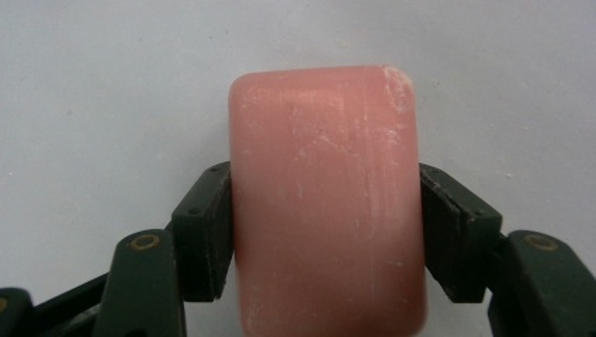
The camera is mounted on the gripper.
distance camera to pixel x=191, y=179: 4 in.
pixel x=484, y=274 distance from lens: 3 in.
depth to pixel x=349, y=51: 4 in.
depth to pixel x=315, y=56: 4 in.
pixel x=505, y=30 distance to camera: 4 in.
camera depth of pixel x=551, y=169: 4 in.
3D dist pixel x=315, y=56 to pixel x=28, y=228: 5 in.
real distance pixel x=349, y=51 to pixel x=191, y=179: 3 in.
